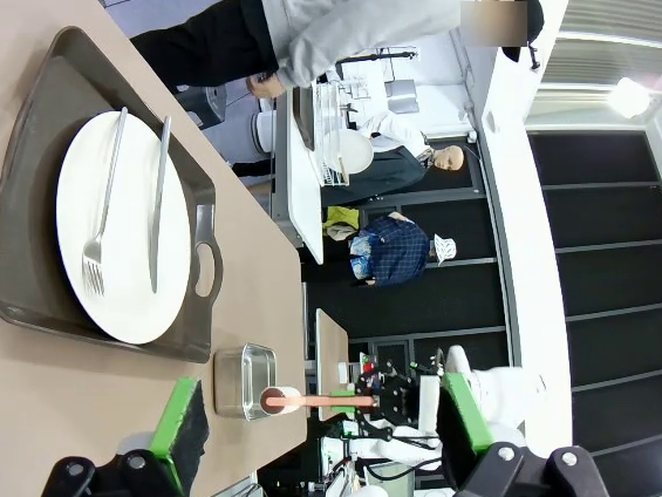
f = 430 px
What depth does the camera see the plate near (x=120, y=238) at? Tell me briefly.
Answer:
Looking through the camera, the plate near (x=120, y=238) is about 42 cm away.
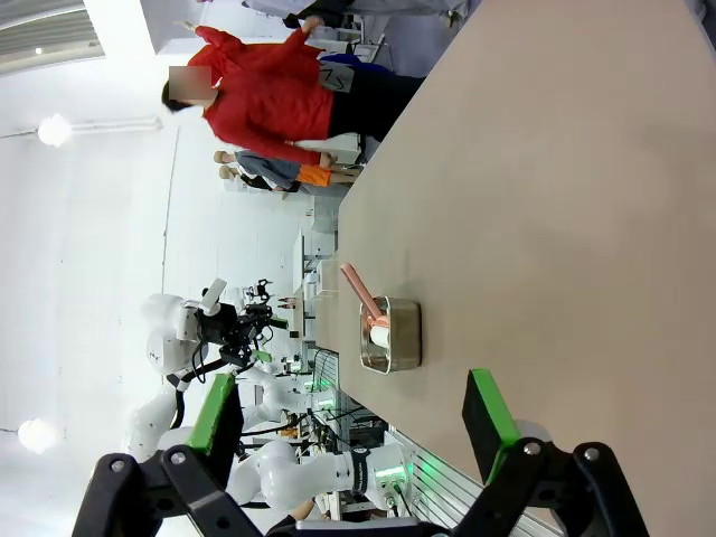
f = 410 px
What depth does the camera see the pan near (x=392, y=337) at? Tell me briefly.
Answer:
Looking through the camera, the pan near (x=392, y=337) is about 59 cm away.
